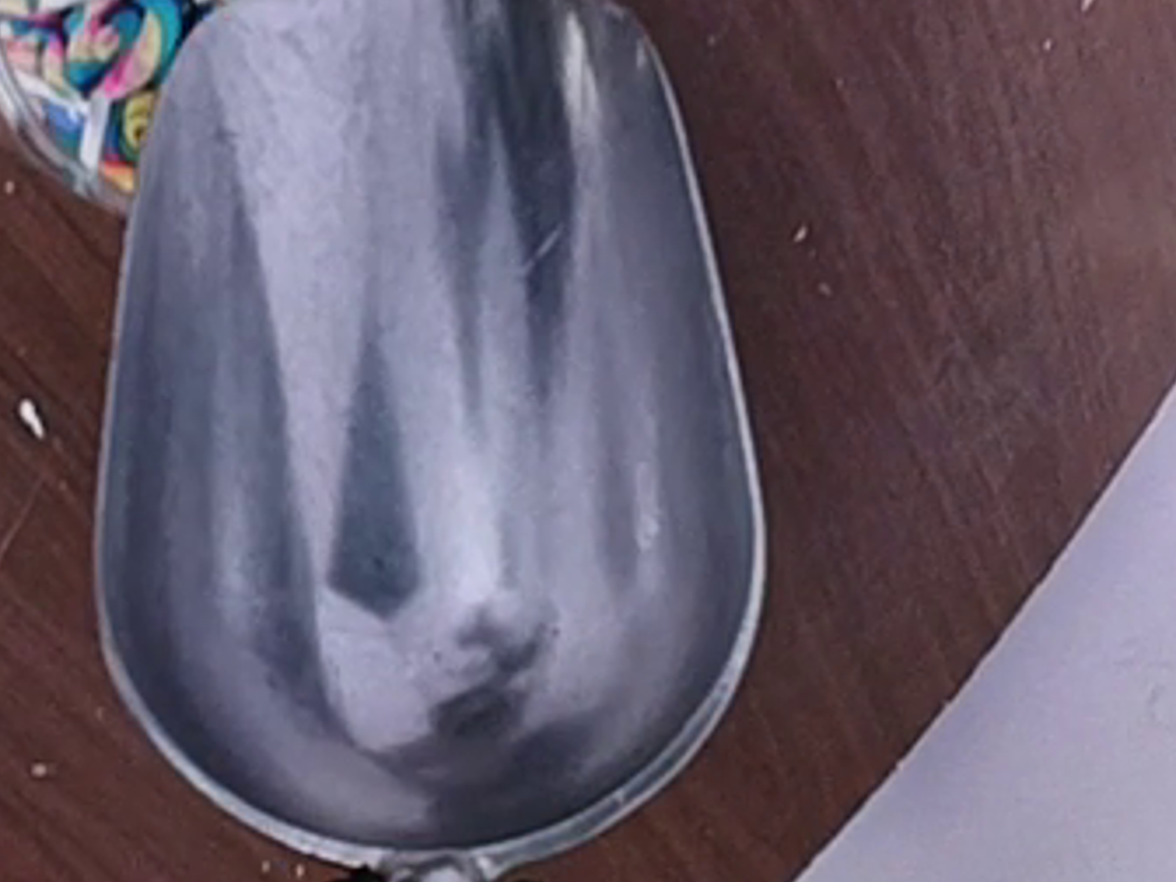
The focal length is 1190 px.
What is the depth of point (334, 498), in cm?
9.4
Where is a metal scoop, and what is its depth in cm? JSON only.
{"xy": [435, 526], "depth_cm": 9.2}
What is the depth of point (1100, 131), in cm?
43.5
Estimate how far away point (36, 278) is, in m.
0.25
